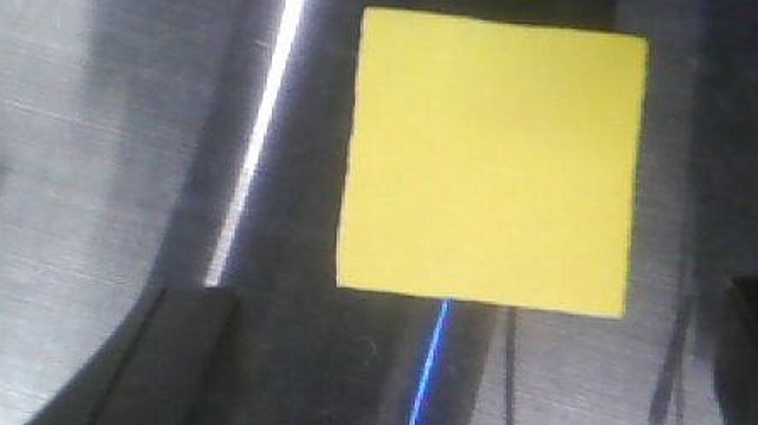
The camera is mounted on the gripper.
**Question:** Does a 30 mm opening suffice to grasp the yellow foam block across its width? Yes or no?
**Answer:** No

